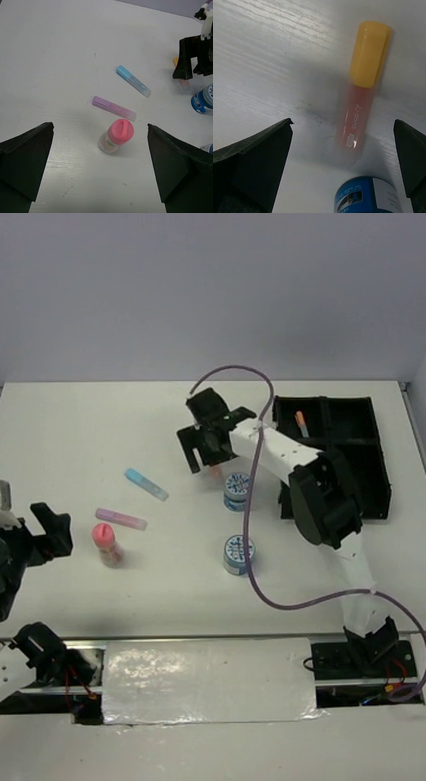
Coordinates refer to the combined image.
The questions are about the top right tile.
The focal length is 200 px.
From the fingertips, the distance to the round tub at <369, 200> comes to 0.07 meters.
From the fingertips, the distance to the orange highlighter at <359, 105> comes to 0.02 meters.
